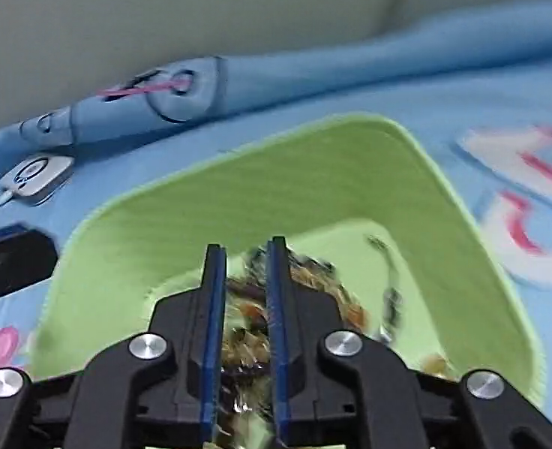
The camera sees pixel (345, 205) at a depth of 231 mm.
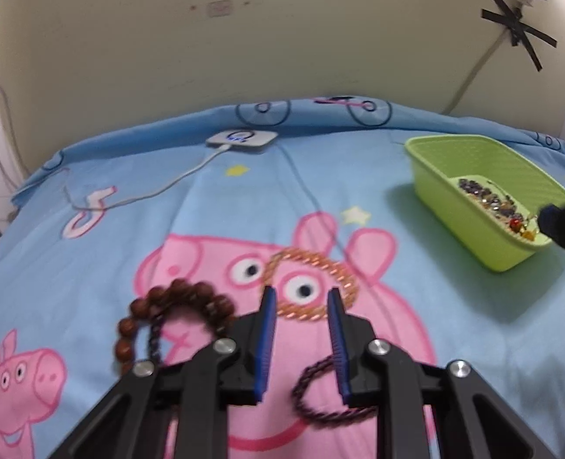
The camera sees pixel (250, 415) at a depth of 122 mm.
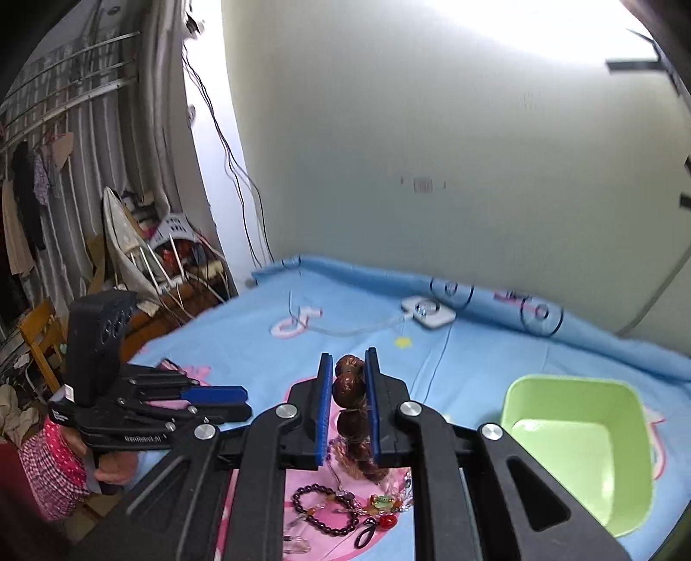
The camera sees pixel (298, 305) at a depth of 540 mm.
